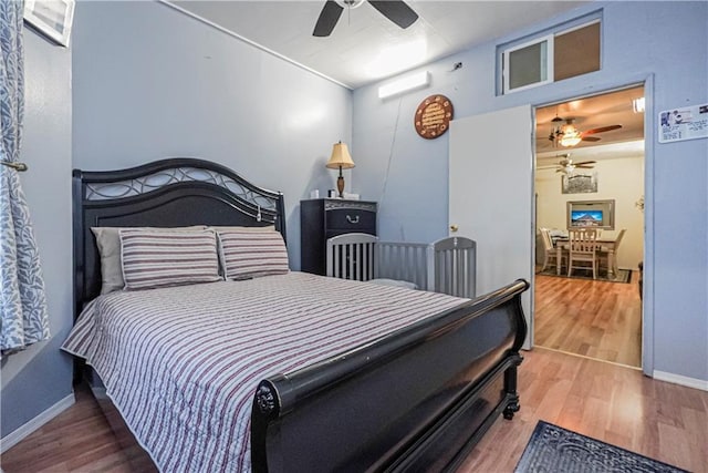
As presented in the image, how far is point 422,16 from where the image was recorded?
2.70 meters

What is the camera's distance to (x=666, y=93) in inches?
89.3

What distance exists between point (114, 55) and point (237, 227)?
143 cm

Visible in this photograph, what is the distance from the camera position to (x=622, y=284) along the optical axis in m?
5.69

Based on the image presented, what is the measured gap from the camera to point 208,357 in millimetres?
991

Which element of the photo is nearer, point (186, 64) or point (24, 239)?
point (24, 239)

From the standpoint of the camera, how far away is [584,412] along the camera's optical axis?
1826 millimetres

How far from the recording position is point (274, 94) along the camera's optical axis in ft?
10.9

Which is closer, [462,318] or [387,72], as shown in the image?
[462,318]

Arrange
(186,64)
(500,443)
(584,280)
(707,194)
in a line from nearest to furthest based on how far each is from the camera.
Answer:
(500,443)
(707,194)
(186,64)
(584,280)

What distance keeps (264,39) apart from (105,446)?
313cm

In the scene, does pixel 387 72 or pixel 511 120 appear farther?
pixel 387 72

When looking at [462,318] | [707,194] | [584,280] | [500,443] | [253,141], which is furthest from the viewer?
[584,280]

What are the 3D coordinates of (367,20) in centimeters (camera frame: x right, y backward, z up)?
(11, -273, 173)

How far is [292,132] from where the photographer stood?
3.52m

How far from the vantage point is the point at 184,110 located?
269 centimetres

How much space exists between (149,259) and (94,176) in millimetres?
704

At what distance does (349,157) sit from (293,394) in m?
3.22

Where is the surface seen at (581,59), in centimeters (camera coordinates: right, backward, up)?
(210, -314, 164)

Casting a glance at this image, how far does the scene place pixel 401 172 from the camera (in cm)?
378

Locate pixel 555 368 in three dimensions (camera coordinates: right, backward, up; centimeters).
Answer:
(144, -242, -94)

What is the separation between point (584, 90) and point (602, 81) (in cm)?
12

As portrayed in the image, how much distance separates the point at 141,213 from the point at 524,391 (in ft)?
9.11
